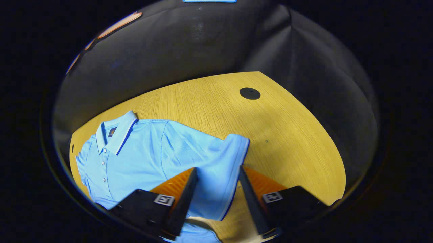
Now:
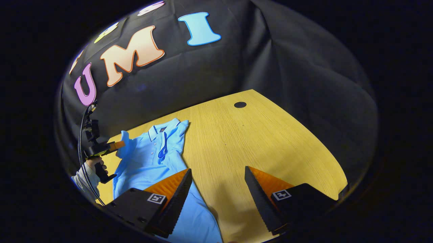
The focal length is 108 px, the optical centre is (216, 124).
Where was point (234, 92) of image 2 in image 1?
[234, 71]
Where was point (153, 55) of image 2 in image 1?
out of view
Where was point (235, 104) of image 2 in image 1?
[242, 91]
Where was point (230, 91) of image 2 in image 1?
[229, 69]
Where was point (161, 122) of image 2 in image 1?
[116, 116]
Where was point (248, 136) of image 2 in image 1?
[281, 168]
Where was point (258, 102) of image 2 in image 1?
[277, 95]
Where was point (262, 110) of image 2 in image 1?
[288, 110]
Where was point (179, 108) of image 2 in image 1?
[143, 92]
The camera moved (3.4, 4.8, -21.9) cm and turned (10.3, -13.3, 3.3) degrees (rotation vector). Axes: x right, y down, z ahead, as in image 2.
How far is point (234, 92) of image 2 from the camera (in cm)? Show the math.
Same point in image 1: (234, 71)
Lens distortion: too large to triangulate
Depth by eye ≈ 58.7 cm
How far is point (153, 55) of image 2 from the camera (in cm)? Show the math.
Same point in image 1: out of view, so can't triangulate
Depth by eye ≈ 32.4 cm
